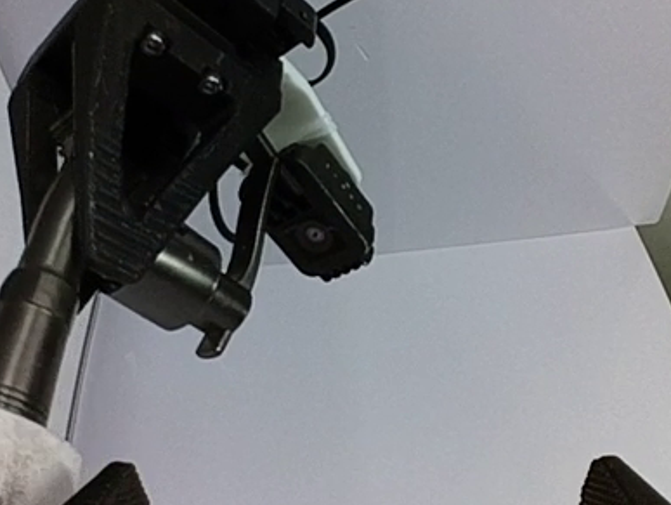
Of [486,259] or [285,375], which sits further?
[486,259]

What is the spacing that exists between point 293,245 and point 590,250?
2.736ft

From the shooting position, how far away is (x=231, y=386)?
863mm

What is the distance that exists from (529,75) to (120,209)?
2.277ft

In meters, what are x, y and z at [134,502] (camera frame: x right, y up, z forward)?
(-0.035, -0.044, 0.095)

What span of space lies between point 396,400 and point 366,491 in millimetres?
142

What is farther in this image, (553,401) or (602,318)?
(602,318)

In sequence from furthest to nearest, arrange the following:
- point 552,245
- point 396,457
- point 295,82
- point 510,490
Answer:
point 552,245 → point 396,457 → point 510,490 → point 295,82

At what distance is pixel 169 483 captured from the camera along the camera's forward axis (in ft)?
2.505

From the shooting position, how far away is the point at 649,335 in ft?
2.718

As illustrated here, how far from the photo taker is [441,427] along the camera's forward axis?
0.794m

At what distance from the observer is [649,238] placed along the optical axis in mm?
988

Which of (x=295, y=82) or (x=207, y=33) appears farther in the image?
(x=295, y=82)

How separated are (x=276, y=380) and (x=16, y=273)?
767 millimetres

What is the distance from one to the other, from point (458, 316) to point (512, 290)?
0.326 feet

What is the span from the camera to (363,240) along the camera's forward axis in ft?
0.749

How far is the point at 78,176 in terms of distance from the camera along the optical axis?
0.435ft

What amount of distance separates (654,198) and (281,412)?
690 millimetres

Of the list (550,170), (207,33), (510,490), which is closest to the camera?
(207,33)

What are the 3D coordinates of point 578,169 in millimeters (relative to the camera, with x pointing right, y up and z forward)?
(368, 122, 850)

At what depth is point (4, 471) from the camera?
8.7 centimetres

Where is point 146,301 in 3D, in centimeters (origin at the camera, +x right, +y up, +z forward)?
(-5.1, -1.4, 15.6)

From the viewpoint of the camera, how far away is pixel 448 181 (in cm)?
86.0
